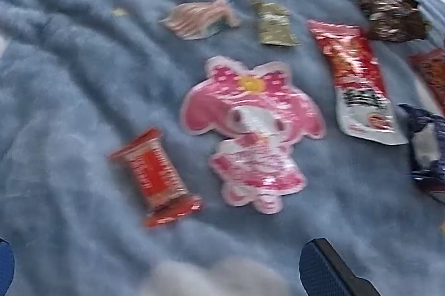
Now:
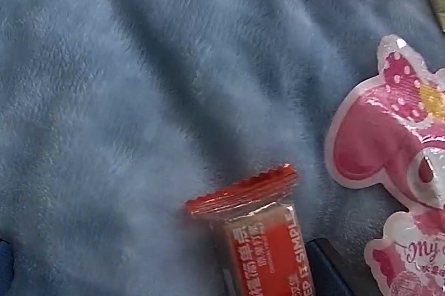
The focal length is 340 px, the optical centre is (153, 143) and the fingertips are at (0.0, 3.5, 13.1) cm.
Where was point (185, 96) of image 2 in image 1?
[107, 109]
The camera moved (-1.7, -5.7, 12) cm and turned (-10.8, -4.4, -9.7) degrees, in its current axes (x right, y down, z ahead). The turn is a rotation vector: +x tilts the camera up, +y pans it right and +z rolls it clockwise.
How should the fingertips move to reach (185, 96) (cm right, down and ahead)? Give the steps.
In image 1: (107, 109)
Lens distortion: small
Without the rotation = (107, 109) rotated by (10.8, 4.4, 9.7) degrees = (144, 38)
Shift in y = 38 - 96 = -58 px
Pixels from centre = 38 - 143 = -105 px
Depth = (focal length · move down - pixels from centre · move ahead) / shift = (340 · (-5.7) - (-105) · 12) / (-58) = (-1938 - (-1260)) / (-58) = -678 / (-58) = 11.7 cm
Right of the camera = (x - centre x) · depth / focal length = (185 - 153) · 11.7 / 340 = 1.1 cm
Down from the camera = (y - centre y) · depth / focal length = (96 - 143) · 11.7 / 340 = -1.6 cm
From the fingertips = (right, down, depth) - fingertips = (1.1, -1.6, 11.7) - (0.0, 3.5, 13.1) = (1.1, -5.1, -1.4) cm
Between the fingers? no
